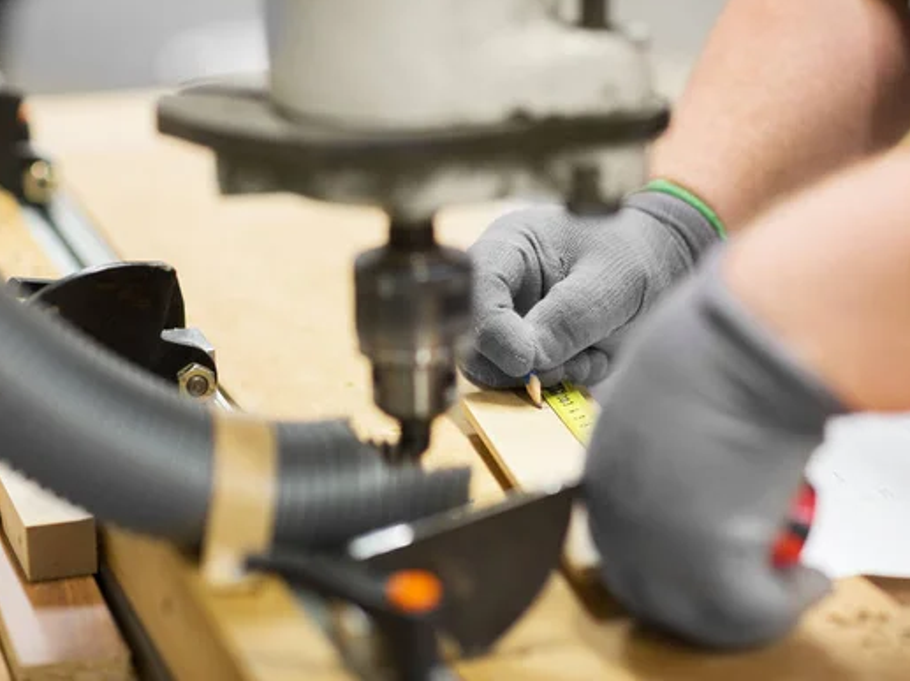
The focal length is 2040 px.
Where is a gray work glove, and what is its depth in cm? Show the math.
Pixel: (704, 470)
Edge pixels: (704, 263), (704, 643)
Apparent size = 643 − 263 = 380 px
True size ≈ 15.1 cm
Depth = focal length × true size ÷ apparent size = 2040 × 15.1 ÷ 380 = 81.1 cm
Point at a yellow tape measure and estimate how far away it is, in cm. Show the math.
Pixel: (572, 409)
Edge pixels: (555, 386), (590, 433)
Apparent size = √((590 − 555)² + (433 − 386)²) = 59 px
True size ≈ 3.2 cm
Depth = focal length × true size ÷ apparent size = 2040 × 3.2 ÷ 59 = 110.6 cm
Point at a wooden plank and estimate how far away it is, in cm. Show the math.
Pixel: (534, 461)
Edge pixels: (491, 391), (601, 600)
Apparent size = √((601 − 491)² + (600 − 391)²) = 236 px
True size ≈ 12.0 cm
Depth = focal length × true size ÷ apparent size = 2040 × 12.0 ÷ 236 = 103.7 cm
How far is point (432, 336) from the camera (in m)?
0.819
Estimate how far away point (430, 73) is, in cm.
77.9
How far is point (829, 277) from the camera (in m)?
0.787
